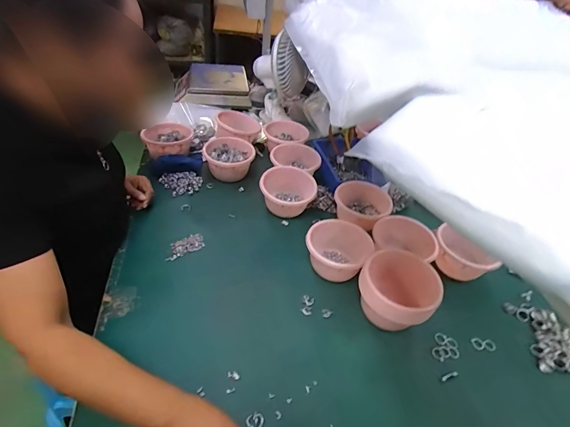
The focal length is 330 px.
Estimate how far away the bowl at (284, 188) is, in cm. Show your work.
Endpoints: (259, 188), (317, 188)
Real size ~ 15.9 cm
Size in the image = 317 - 259 = 58 px
Depth = focal length * real size / size in the image = 330 * 15.9 / 58 = 90.5 cm
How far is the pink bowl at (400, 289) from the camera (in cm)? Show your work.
Endpoints: (358, 289), (443, 289)
Real size ~ 17.6 cm
Size in the image = 443 - 358 = 85 px
Depth = focal length * real size / size in the image = 330 * 17.6 / 85 = 68.3 cm
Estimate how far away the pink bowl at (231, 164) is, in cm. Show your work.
Endpoints: (202, 154), (255, 154)
Real size ~ 16.3 cm
Size in the image = 255 - 202 = 53 px
Depth = focal length * real size / size in the image = 330 * 16.3 / 53 = 101.5 cm
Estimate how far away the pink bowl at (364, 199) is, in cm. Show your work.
Endpoints: (336, 205), (393, 205)
Real size ~ 15.6 cm
Size in the image = 393 - 336 = 57 px
Depth = focal length * real size / size in the image = 330 * 15.6 / 57 = 90.3 cm
